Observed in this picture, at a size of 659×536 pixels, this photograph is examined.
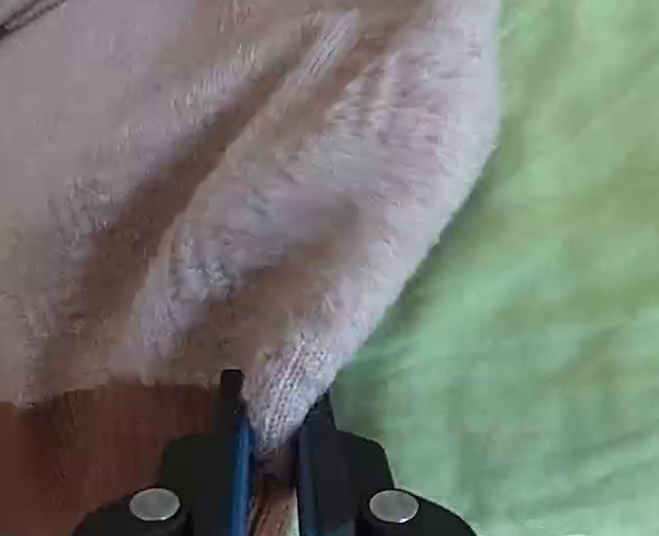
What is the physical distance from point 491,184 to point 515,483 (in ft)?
0.184

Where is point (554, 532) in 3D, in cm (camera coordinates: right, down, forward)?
(4.1, 4.7, 9.7)

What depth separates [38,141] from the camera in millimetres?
281

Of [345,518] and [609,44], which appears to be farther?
[609,44]

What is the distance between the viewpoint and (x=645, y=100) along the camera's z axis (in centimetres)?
10.4

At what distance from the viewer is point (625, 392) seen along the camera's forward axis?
0.093 meters

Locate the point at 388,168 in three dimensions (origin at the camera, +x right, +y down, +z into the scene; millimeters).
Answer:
(11, -18, 112)

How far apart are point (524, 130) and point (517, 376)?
0.158ft

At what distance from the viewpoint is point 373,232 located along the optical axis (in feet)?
0.362

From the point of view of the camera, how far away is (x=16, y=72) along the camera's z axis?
337 millimetres

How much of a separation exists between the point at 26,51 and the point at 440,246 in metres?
0.339

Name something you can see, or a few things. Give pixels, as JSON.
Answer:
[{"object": "sweater", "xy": [194, 91]}]

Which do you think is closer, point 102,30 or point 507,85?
point 507,85

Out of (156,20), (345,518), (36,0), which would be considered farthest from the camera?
(36,0)

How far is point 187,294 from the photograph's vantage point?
130mm

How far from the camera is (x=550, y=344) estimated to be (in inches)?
3.99

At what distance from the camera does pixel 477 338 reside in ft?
0.355

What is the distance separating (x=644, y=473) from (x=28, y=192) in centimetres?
26.9
